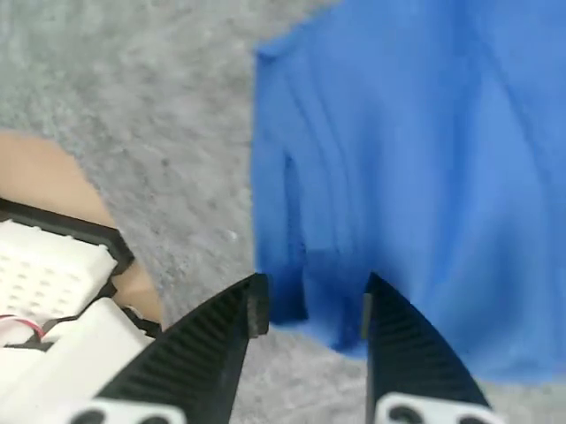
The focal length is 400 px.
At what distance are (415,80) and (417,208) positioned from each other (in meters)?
0.035

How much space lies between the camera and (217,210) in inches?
5.39

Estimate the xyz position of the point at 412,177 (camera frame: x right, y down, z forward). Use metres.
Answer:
(0.034, -0.010, 0.112)

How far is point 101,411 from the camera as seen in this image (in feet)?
0.233

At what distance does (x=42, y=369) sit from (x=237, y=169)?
9.9cm

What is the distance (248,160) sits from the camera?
0.123 m

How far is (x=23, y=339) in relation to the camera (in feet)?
0.530

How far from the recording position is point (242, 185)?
0.424 feet

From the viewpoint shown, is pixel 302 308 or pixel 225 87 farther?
pixel 302 308

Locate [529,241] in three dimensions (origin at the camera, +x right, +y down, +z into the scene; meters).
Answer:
(0.068, 0.008, 0.115)

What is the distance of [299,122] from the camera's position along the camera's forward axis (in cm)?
11.3

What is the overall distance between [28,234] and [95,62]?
0.081 meters

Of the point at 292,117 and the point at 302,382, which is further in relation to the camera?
the point at 302,382

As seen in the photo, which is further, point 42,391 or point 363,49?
point 42,391

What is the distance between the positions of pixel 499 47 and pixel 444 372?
0.074 metres

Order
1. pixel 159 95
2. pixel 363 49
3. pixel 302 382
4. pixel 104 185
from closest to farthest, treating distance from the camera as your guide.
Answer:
pixel 363 49 < pixel 159 95 < pixel 104 185 < pixel 302 382

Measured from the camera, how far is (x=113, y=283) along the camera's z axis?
177mm

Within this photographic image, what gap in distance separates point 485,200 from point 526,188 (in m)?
0.010

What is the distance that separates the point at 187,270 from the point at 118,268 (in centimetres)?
3.4

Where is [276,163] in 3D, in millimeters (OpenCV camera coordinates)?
(-4, -14, 118)

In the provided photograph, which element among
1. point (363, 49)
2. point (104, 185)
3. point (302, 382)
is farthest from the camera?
point (302, 382)

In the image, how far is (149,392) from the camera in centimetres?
8.0

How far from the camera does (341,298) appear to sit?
0.432 ft
